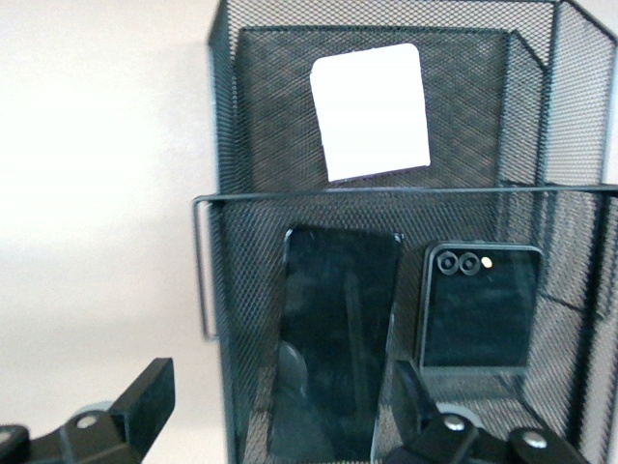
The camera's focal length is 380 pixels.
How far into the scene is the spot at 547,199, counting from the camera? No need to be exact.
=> Maybe 28 cm.
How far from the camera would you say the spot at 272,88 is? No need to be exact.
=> It's 33 cm away.
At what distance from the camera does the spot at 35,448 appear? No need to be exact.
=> It's about 10 cm away.
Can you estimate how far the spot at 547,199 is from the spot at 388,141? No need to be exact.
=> Estimated: 13 cm.
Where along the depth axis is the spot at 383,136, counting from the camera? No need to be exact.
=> 26 cm, roughly.
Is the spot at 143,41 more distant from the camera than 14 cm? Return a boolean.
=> True
